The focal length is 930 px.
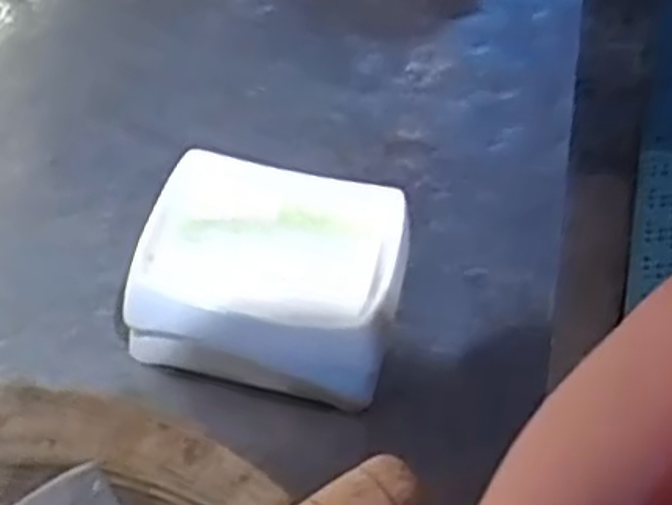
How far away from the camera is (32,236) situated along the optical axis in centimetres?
63.6

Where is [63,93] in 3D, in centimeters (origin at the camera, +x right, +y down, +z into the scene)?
(-21.6, -12.6, 73.1)

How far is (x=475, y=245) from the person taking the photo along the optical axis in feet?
2.141

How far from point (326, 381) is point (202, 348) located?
7.6 cm

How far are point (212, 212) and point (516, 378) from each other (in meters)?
0.217

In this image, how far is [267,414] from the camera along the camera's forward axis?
0.574 meters

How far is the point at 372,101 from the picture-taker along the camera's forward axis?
73.9 cm

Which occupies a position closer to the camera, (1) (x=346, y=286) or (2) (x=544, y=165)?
(1) (x=346, y=286)

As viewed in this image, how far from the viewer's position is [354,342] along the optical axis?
52.4cm

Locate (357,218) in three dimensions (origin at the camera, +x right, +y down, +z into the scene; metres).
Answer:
(0.013, -0.020, 0.576)

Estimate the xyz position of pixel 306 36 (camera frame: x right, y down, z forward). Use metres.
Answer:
(-0.026, -0.180, 0.790)

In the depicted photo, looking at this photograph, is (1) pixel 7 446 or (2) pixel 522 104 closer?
(1) pixel 7 446

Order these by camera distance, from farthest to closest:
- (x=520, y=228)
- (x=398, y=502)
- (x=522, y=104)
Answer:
(x=522, y=104) > (x=520, y=228) > (x=398, y=502)

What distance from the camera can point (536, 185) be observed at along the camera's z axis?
69.3 cm

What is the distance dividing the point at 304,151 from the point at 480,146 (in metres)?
0.133

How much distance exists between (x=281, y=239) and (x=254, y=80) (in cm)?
21.4

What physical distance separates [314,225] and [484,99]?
0.229 metres

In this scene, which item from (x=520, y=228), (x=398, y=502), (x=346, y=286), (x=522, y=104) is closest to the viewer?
(x=398, y=502)

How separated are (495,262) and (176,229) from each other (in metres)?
0.219

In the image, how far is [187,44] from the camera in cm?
78.5

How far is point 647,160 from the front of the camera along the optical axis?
5.734ft

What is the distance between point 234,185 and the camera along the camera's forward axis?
1.928 feet

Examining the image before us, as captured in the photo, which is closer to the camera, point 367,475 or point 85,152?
point 367,475
